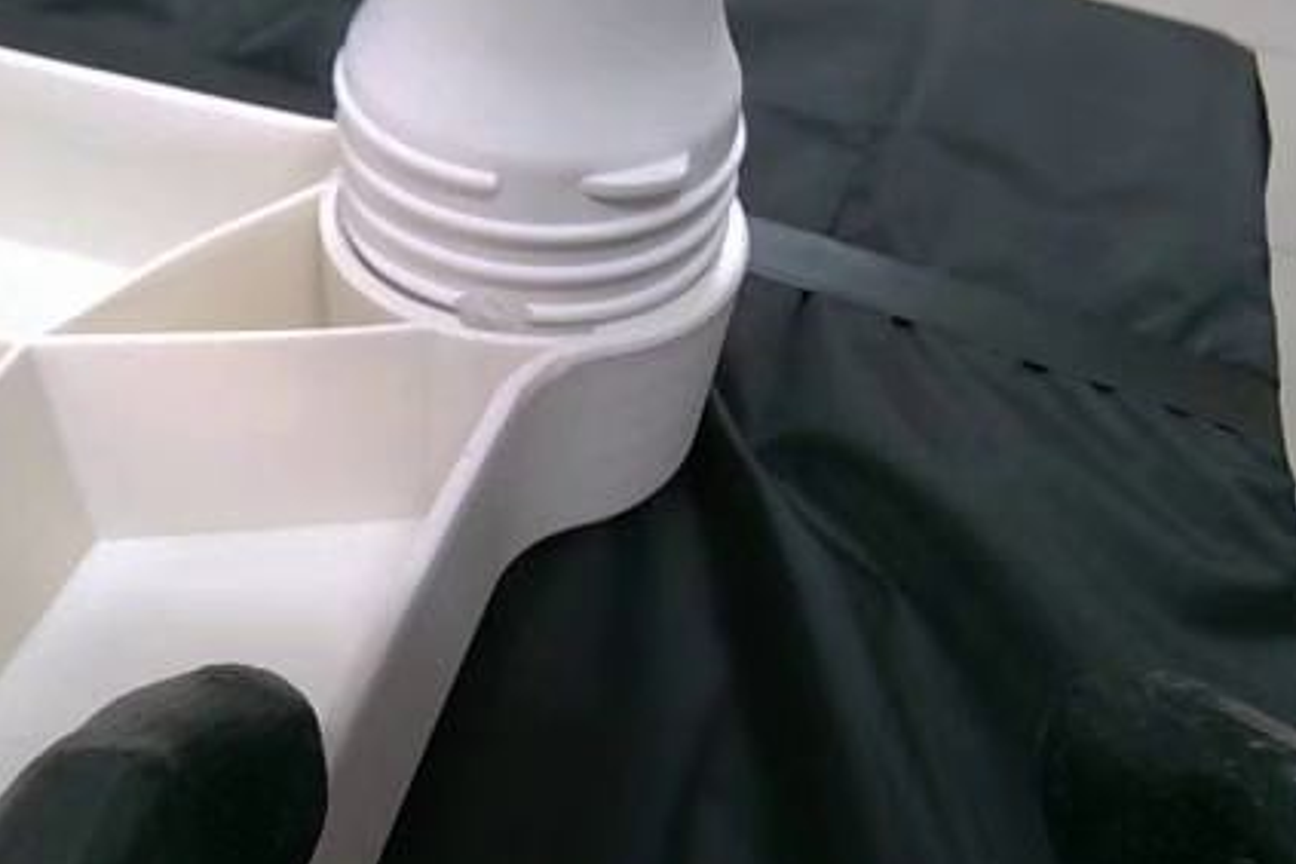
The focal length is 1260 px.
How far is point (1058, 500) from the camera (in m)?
0.255
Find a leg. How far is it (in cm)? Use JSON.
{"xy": [537, 10], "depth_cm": 17.5}
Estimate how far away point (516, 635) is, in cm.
22.0
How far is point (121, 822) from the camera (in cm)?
7.3
